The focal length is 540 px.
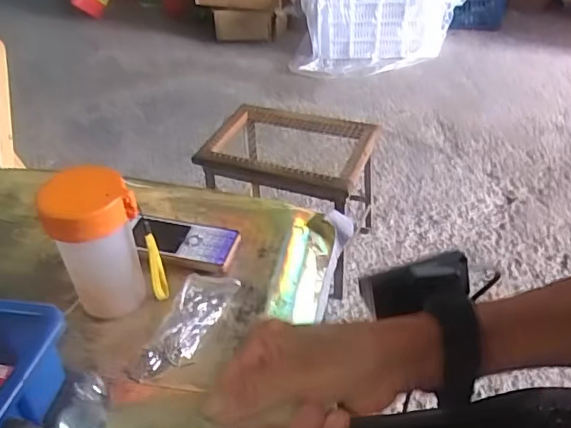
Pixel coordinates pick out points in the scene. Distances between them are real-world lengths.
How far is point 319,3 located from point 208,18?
54.9 centimetres

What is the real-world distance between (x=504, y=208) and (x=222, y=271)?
1111mm

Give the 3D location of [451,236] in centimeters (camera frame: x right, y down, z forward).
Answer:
(42.2, 5.8, 138.4)

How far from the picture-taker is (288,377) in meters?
0.286

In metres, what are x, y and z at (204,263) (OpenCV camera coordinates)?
(-0.081, 0.049, 0.543)

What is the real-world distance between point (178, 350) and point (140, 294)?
73 millimetres

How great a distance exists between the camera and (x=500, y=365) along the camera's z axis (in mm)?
321

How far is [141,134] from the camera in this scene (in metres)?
1.804

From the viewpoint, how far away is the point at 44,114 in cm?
175.4

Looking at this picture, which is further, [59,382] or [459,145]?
[459,145]

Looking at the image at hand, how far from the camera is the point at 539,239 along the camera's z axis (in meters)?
1.342

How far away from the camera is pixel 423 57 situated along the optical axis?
220.6 centimetres

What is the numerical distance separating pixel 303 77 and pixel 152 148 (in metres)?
0.716

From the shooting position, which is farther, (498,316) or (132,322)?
(132,322)

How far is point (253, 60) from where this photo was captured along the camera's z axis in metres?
2.249

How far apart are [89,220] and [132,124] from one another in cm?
150.5

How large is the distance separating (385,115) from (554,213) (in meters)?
0.683

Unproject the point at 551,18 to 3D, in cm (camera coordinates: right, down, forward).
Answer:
(122.7, -90.0, 251.2)

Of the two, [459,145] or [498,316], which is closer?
[498,316]

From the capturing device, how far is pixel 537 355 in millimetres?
321

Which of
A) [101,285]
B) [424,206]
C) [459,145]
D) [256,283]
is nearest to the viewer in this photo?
[101,285]

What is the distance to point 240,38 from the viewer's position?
7.908ft

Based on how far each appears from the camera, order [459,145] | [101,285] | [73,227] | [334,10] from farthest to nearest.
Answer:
[334,10] → [459,145] → [101,285] → [73,227]
